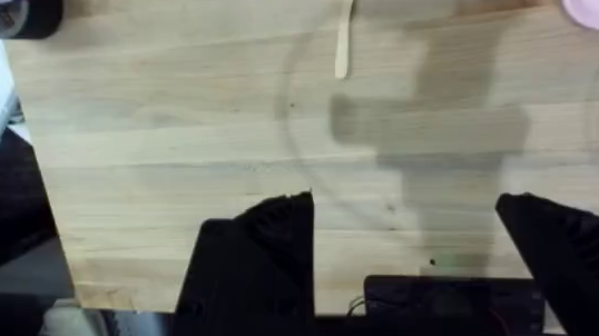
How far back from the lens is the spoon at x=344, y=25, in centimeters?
The range from the camera to the spoon at x=344, y=25 is 41.9 centimeters.

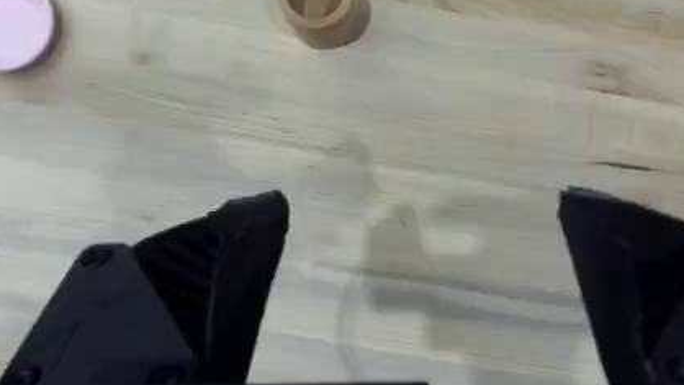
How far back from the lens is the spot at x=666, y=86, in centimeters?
The range from the camera to the spot at x=666, y=86 is 46.6 centimeters.

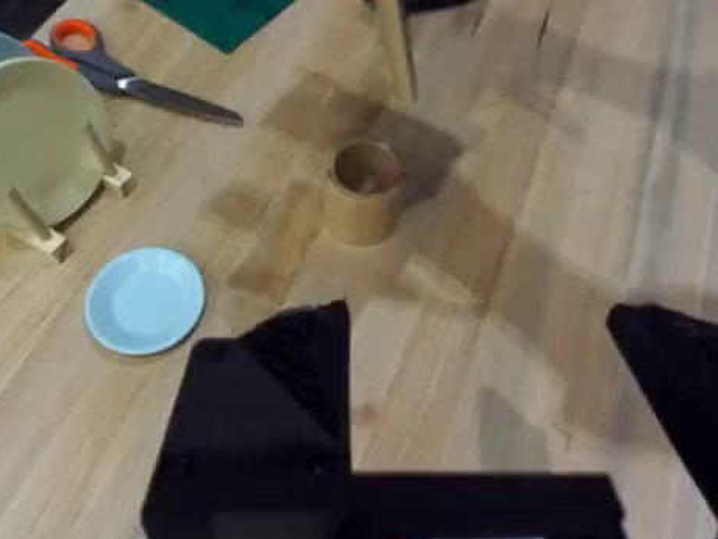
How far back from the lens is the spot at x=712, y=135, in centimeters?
The range from the camera to the spot at x=712, y=135 is 49.9 centimeters.

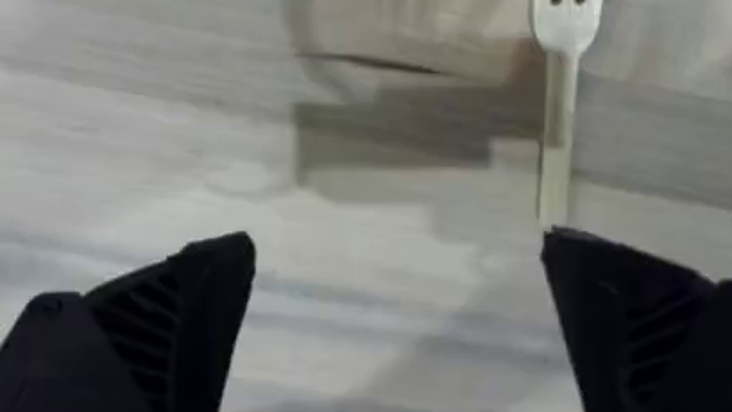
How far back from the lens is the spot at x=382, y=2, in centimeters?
The range from the camera to the spot at x=382, y=2 is 25.2 centimeters.

